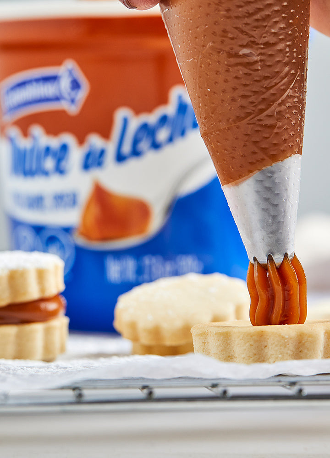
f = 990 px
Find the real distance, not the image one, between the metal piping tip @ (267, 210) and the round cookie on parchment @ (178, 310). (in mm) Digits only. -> 88
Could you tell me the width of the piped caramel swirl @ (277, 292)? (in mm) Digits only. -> 16
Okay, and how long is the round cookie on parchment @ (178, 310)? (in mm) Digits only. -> 50
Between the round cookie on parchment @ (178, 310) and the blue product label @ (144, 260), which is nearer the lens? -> round cookie on parchment
